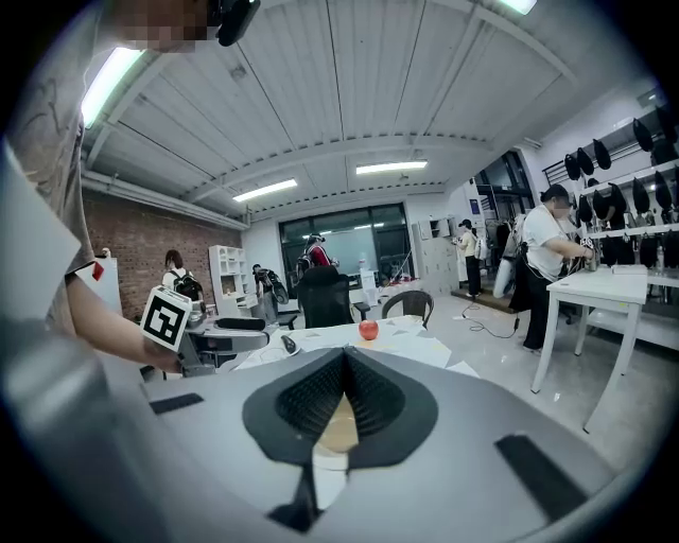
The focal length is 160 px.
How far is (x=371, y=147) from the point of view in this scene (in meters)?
2.004

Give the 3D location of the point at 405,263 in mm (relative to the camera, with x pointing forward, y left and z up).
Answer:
(4120, -1636, 147)

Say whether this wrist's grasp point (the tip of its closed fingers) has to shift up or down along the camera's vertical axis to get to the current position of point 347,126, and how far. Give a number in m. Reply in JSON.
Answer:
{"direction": "up", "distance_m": 1.979}

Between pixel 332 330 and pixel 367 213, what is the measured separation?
3848 mm

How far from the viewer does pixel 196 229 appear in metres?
2.612

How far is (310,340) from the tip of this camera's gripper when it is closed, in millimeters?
623

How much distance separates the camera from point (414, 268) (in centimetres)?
400.5

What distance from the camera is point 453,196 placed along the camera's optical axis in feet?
12.390

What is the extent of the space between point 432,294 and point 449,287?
468 mm

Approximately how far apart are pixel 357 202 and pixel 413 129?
2224 millimetres

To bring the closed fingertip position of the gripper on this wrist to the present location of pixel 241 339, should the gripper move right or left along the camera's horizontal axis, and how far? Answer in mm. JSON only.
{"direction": "left", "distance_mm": 146}

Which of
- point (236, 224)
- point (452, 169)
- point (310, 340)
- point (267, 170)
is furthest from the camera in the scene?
point (236, 224)

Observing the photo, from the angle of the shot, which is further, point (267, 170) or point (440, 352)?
point (267, 170)

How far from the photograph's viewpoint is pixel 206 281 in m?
2.754

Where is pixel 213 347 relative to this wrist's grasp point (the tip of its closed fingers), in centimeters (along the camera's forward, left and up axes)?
(7.2, 18.0, -5.9)

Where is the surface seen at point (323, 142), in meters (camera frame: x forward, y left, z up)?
(1.999, 0.316, 1.868)

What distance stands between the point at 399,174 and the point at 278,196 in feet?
9.190

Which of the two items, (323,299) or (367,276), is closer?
(323,299)

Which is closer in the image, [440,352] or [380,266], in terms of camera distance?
[440,352]

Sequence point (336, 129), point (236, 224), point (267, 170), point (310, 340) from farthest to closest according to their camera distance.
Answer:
1. point (236, 224)
2. point (267, 170)
3. point (336, 129)
4. point (310, 340)

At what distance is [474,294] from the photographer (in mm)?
2594

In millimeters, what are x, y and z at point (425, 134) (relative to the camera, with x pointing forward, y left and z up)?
(1912, -1278, 2121)

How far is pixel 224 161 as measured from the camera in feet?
6.037

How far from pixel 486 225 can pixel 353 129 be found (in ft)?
14.792

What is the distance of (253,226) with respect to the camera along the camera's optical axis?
3.978 metres

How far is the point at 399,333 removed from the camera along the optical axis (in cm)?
60.0

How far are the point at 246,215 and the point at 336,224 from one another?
2.495 metres
